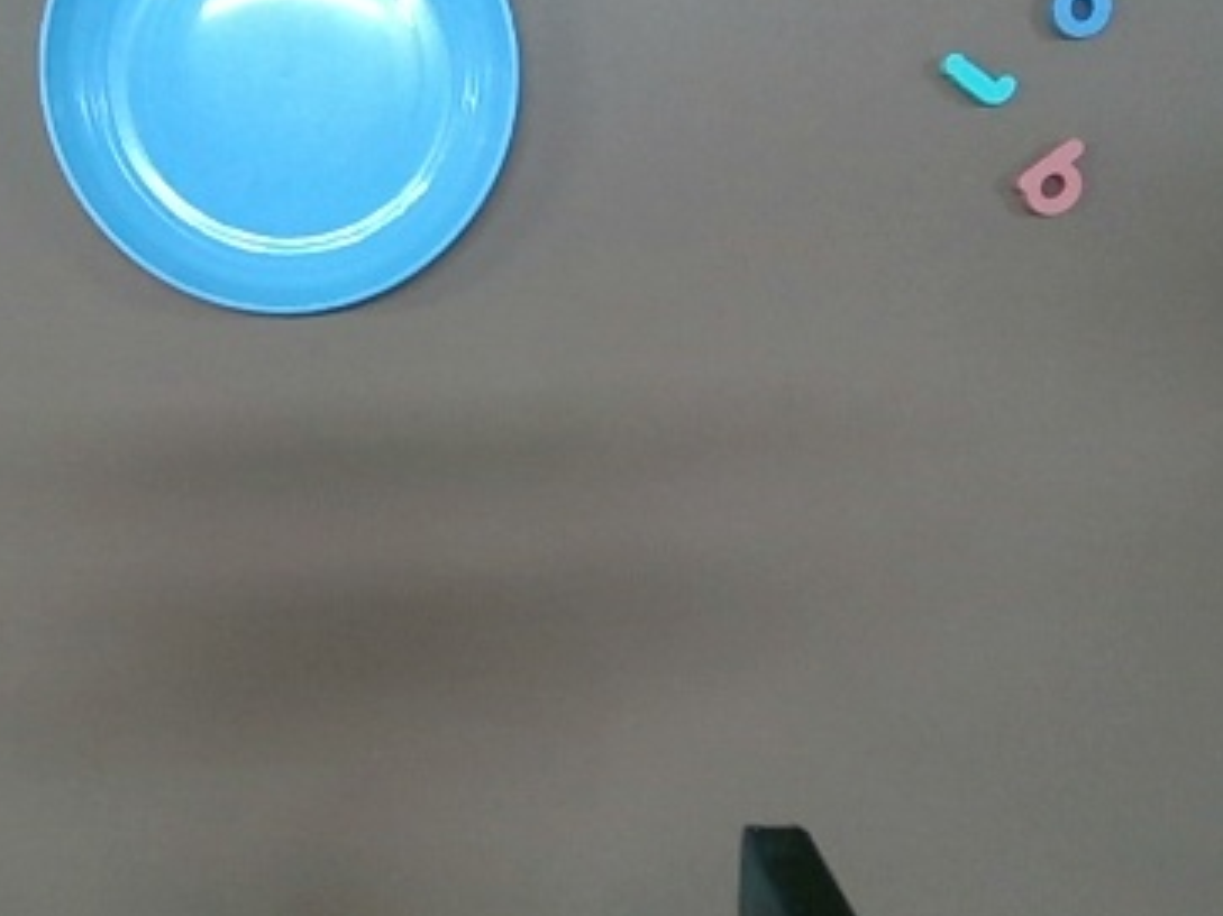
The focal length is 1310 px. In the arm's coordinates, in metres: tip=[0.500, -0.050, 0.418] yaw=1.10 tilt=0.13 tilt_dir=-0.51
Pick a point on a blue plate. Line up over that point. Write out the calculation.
Blue plate: at (277, 25)
Spot straight below the gripper: (422, 295)
Error right in the picture ≈ -0.060 m
Error up in the picture ≈ 0.118 m
Picture right, in the arm's axes = (cos(yaw), sin(yaw)) = (cos(1.10), sin(1.10)) = (0.454, 0.891)
Picture up, in the arm's axes = (-sin(yaw), cos(yaw)) = (-0.891, 0.454)
Move = error right × picture right + error up × picture up = -0.060 × (0.454, 0.891) + 0.118 × (-0.891, 0.454) = (-0.132, 0.000) m
Goal = tip + move = (0.500, -0.050) + (-0.132, 0.000) = (0.368, -0.050) m
Distance to move = √((-0.132)² + 0.000²) = 0.132 m
Lined up before moving (within 0.02 m)? 0.132 ≥ 0.02, so no
